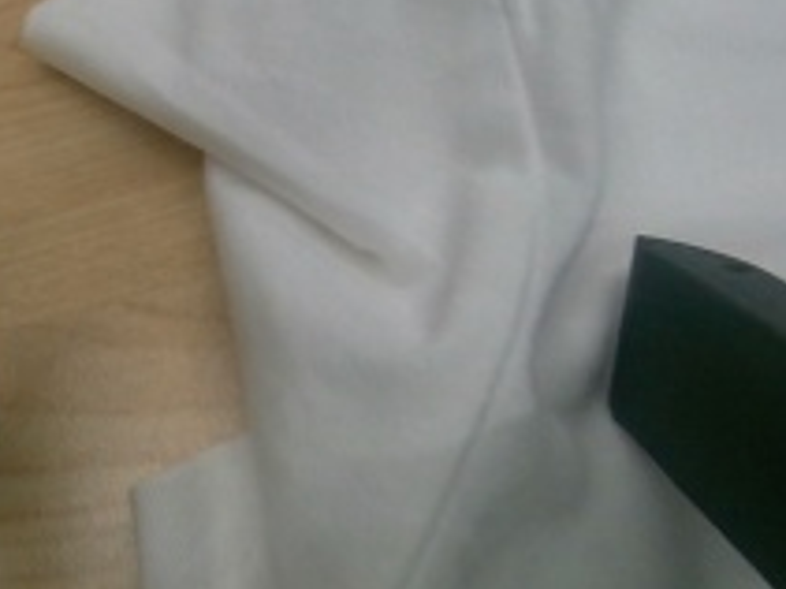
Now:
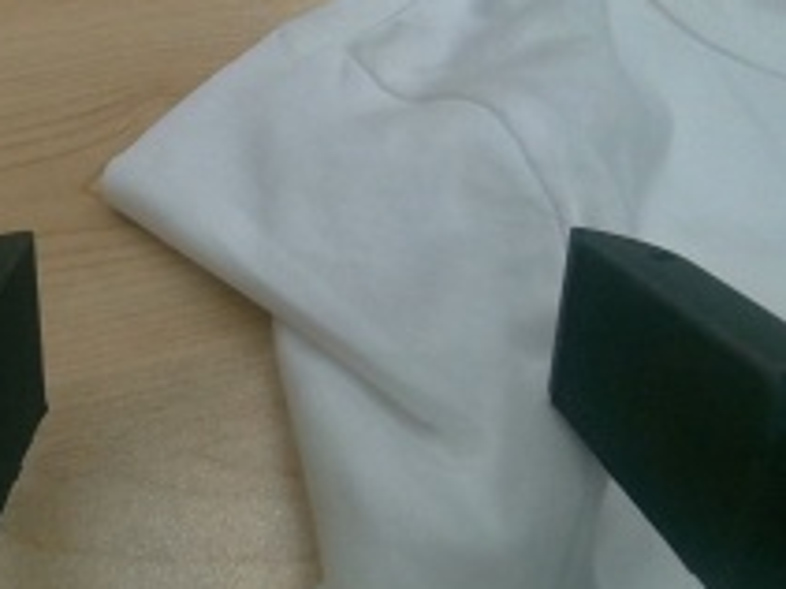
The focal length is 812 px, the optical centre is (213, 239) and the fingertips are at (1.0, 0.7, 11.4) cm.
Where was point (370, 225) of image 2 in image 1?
[296, 40]
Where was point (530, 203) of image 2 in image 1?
out of view
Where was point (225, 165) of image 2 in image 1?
[152, 3]
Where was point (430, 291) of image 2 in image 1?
[369, 112]
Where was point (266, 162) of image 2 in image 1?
out of view
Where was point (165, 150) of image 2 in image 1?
out of view
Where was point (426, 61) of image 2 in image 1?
out of view
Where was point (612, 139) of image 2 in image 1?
out of view
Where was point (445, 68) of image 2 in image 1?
out of view
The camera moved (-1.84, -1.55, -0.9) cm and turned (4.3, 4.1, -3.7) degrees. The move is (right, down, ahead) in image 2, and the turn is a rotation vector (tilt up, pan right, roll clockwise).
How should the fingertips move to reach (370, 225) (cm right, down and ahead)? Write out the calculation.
Same point in image 1: (296, 40)
Lens distortion: small
Corrected for the turn = (296, 40) rotated by (-4.3, -4.1, 3.7) degrees = (247, 108)
Shift in x = 247 - 370 = -123 px
Pixels from centre = 247 - 213 = 34 px
Depth = (focal length × move right - pixels from centre × move ahead) / shift = (812 × (-1.84) - 34 × (-0.9)) / (-123) = (-1494.08 - (-30.6)) / (-123) = -1463.48 / (-123) = 11.9 cm
Right of the camera = (x - centre x) × depth / focal length = (370 - 213) × 11.9 / 812 = 2.3 cm
Down from the camera = (y - centre y) × depth / focal length = (225 - 239) × 11.9 / 812 = -0.2 cm
From the fingertips = (right, down, depth) - fingertips = (2.3, -0.2, 11.9) - (1.0, 0.7, 11.4) = (1.3, -0.9, 0.5) cm
If I closed now, would that point be between the fingertips? maybe
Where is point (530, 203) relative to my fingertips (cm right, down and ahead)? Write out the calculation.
Same point in image 1: out of view, so can't triangulate
Depth by eye ≈ 10.5 cm
Right of the camera = (x - centre x) × depth / focal length = (530 - 213) × 10.5 / 812 = 4.1 cm
Down from the camera = (y - centre y) × depth / focal length = (203 - 239) × 10.5 / 812 = -0.5 cm
From the fingertips = (right, down, depth) - fingertips = (4.1, -0.5, 10.5) - (1.0, 0.7, 11.4) = (3.1, -1.2, -0.9) cm
If I closed now, would that point be between the fingertips? maybe
